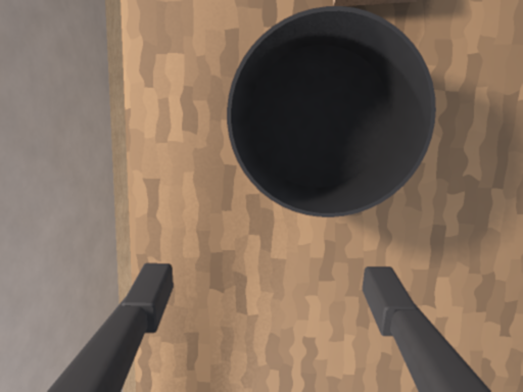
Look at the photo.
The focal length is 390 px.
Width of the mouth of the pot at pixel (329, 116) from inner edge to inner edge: 5 in
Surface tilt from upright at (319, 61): 90 deg
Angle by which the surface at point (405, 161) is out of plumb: 0 deg
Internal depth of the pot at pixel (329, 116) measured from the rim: 4 in
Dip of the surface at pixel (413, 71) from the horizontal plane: 90 deg
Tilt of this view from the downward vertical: 11 deg
